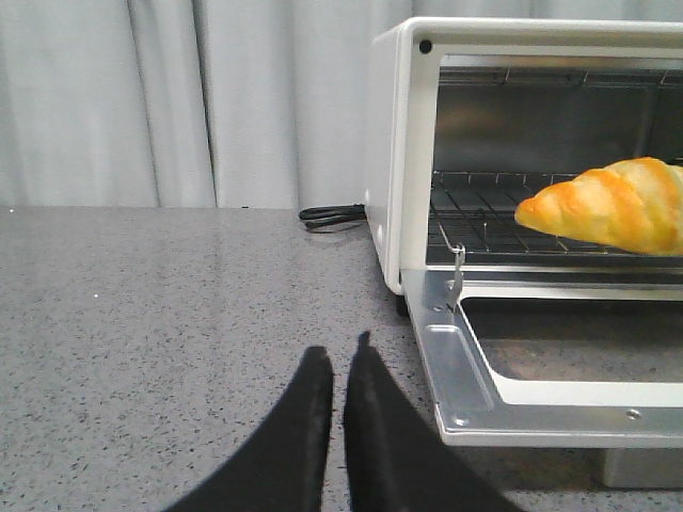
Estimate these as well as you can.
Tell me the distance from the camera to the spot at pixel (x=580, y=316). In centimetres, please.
39 cm
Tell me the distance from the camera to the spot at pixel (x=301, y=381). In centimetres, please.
9 cm
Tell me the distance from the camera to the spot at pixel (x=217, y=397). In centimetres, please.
30 cm
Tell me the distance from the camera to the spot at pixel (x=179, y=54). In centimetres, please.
62 cm
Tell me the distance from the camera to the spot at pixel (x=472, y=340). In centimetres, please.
28 cm
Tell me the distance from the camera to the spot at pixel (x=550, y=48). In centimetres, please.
32 cm
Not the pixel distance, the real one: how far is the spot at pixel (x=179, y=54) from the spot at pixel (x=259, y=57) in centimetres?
9 cm
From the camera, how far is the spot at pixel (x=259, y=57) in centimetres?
63 cm
